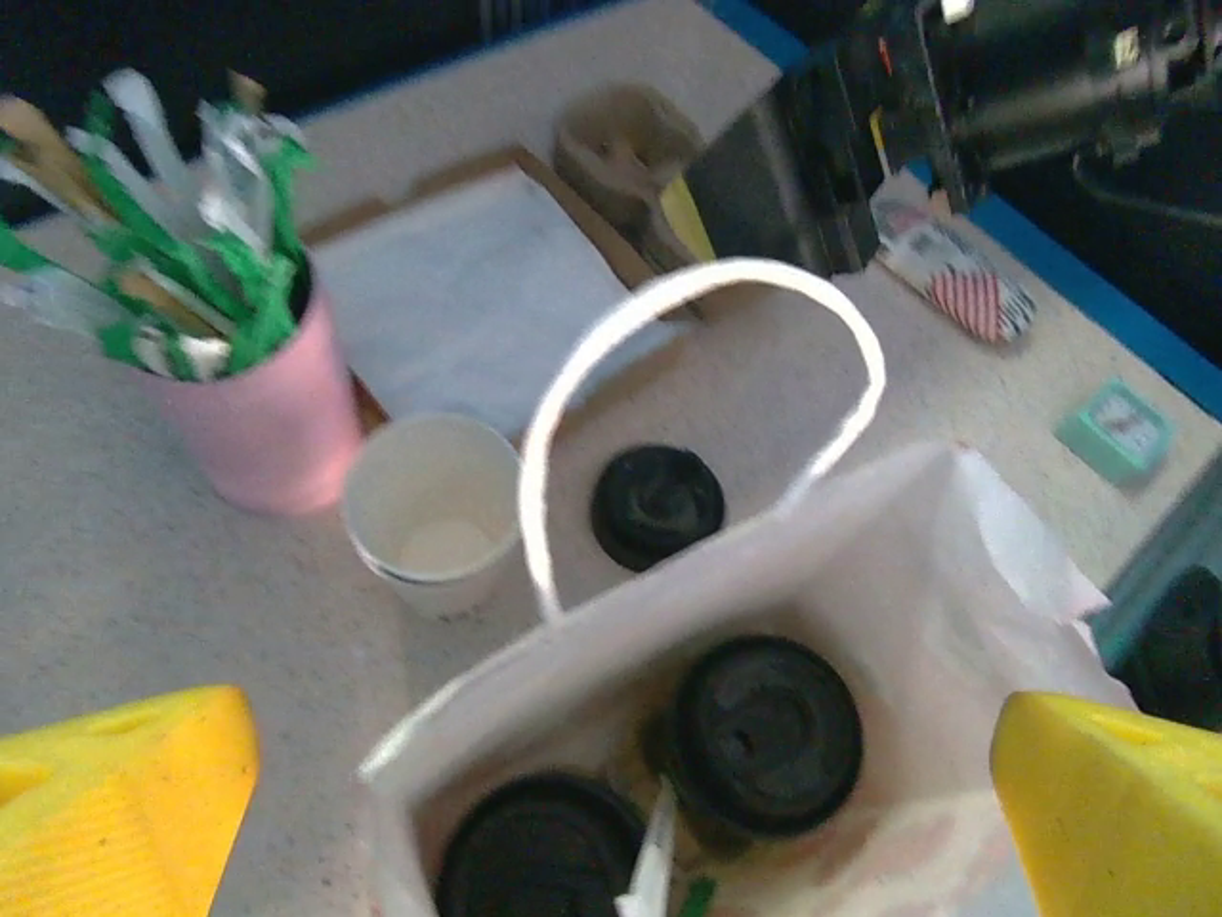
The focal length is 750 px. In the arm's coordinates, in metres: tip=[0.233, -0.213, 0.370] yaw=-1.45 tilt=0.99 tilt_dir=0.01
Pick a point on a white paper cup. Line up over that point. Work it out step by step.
White paper cup: pixel (430, 491)
Going straight down, the gripper lands at: (527, 824)
Gap right in the picture ≈ -0.063 m
Gap up in the picture ≈ 0.174 m
Picture right, in the arm's axes = (cos(yaw), sin(yaw)) = (cos(-1.45), sin(-1.45)) = (0.121, -0.993)
Picture up, in the arm's axes = (-sin(yaw), cos(yaw)) = (0.993, 0.121)
Move = gap right × picture right + gap up × picture up = -0.063 × (0.121, -0.993) + 0.174 × (0.993, 0.121) = (0.165, 0.084) m
Target = tip + move = (0.233, -0.213) + (0.165, 0.084) = (0.398, -0.129) m
Distance to move = √(0.165² + 0.084²) = 0.185 m
Lined up already (within 0.02 m)? 0.185 ≥ 0.02, so no
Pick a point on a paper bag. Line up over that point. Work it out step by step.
Paper bag: pixel (909, 568)
Going straight down, the gripper lands at: (527, 824)
Gap right in the picture ≈ 0.139 m
Gap up in the picture ≈ 0.089 m
Picture right, in the arm's axes = (cos(yaw), sin(yaw)) = (cos(-1.45), sin(-1.45)) = (0.121, -0.993)
Picture up, in the arm's axes = (-sin(yaw), cos(yaw)) = (0.993, 0.121)
Move = gap right × picture right + gap up × picture up = 0.139 × (0.121, -0.993) + 0.089 × (0.993, 0.121) = (0.105, -0.127) m
Target = tip + move = (0.233, -0.213) + (0.105, -0.127) = (0.338, -0.340) m
Distance to move = √(0.105² + (-0.127)²) = 0.165 m
Lined up already (within 0.02 m)? 0.165 ≥ 0.02, so no
